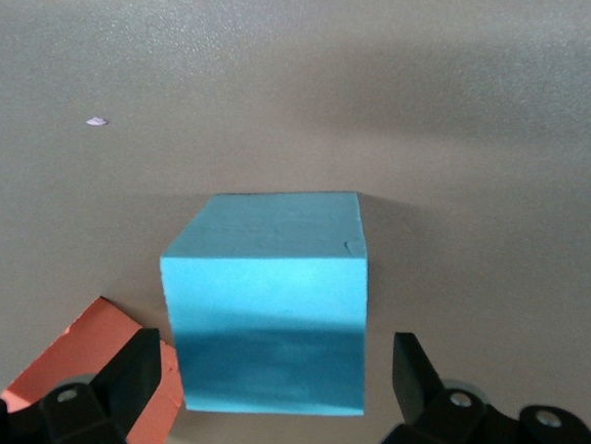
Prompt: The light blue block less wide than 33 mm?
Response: No

